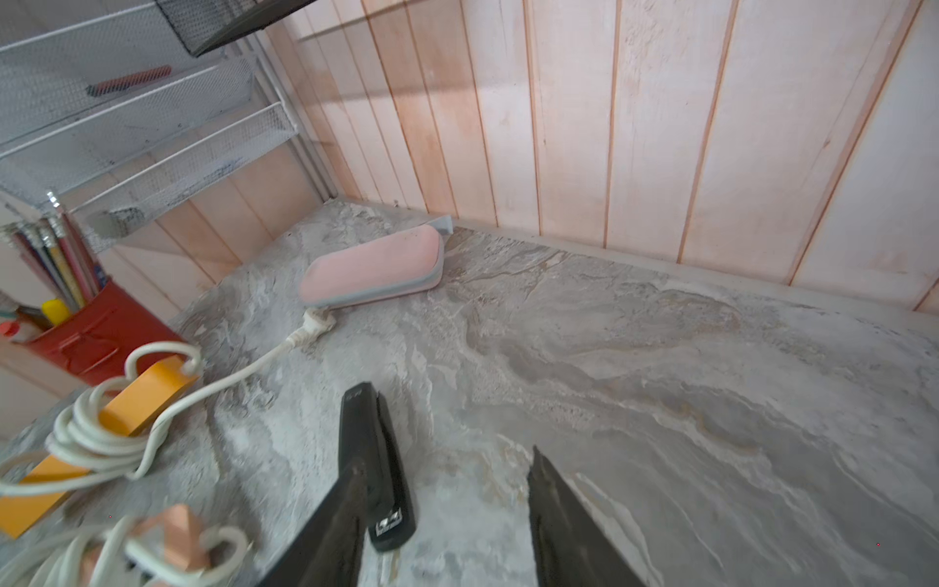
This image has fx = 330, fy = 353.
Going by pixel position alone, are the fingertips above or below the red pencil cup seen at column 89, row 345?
below

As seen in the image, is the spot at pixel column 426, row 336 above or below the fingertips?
above

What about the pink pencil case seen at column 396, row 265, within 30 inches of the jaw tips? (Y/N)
Y

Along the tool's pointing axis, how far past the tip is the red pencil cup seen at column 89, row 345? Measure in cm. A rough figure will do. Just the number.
21

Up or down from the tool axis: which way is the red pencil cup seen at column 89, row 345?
down

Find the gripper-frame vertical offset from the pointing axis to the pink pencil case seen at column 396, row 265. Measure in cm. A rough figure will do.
5 down

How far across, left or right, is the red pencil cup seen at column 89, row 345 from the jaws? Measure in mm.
376 left

